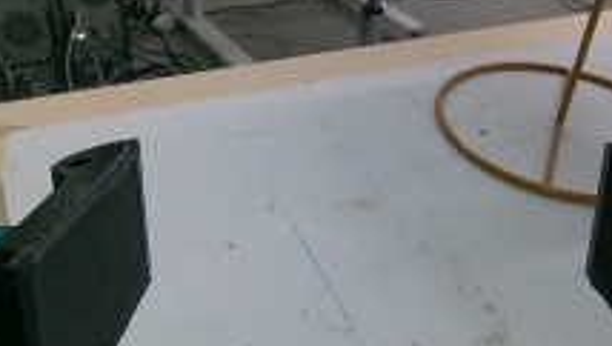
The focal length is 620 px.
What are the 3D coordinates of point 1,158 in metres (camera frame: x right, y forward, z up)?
(-0.185, 0.378, 0.009)

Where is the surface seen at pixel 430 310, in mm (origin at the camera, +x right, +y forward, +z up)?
(55, 275, -60)

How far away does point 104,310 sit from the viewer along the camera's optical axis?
82 millimetres

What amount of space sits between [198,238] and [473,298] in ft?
0.434

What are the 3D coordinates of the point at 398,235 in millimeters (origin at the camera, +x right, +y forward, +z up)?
(46, 312, -31)

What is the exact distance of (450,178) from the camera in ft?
1.149

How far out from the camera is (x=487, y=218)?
324mm

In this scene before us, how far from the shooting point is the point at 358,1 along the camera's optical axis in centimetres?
210.6

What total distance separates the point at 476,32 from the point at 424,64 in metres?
0.097

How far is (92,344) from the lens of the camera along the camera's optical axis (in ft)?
0.259

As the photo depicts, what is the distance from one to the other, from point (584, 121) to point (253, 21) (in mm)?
1770

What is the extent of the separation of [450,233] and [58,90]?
1333mm

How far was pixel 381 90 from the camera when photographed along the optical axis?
42.6cm

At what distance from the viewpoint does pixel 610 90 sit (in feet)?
1.440

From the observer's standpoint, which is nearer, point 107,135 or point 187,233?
point 187,233

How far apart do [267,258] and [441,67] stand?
0.756 ft

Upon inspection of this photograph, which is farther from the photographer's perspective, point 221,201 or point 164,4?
point 164,4

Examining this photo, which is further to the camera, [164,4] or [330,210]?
[164,4]

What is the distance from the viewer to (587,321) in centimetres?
27.3

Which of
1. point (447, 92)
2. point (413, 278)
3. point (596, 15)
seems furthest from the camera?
point (447, 92)

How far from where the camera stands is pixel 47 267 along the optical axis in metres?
0.067

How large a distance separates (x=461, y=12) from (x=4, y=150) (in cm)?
205.6

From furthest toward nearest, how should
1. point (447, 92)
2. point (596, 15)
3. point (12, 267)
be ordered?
point (447, 92), point (596, 15), point (12, 267)
